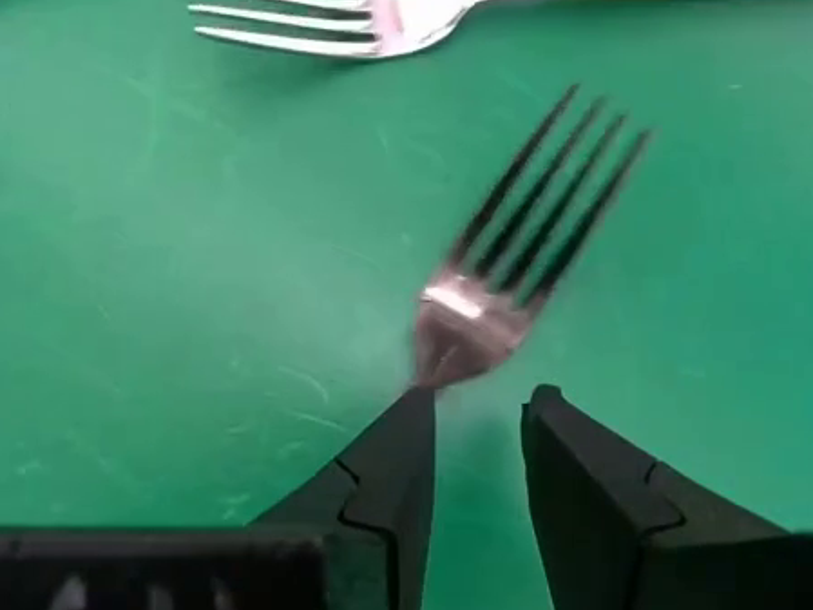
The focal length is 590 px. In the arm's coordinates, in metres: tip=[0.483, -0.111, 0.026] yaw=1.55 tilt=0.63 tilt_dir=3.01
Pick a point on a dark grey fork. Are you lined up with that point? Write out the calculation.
Dark grey fork: at (522, 219)
Going straight down, the gripper lands at: (462, 422)
Gap right in the picture ≈ 0.015 m
Gap up in the picture ≈ 0.049 m
Picture right, in the arm's axes = (cos(yaw), sin(yaw)) = (cos(1.55), sin(1.55)) = (0.021, 1.000)
Picture up, in the arm's axes = (-sin(yaw), cos(yaw)) = (-1.000, 0.021)
Move = gap right × picture right + gap up × picture up = 0.015 × (0.021, 1.000) + 0.049 × (-1.000, 0.021) = (-0.049, 0.016) m
Goal = tip + move = (0.483, -0.111) + (-0.049, 0.016) = (0.434, -0.095) m
Distance to move = √((-0.049)² + 0.016²) = 0.052 m
Lined up (within 0.02 m)? 0.052 ≥ 0.02, so no
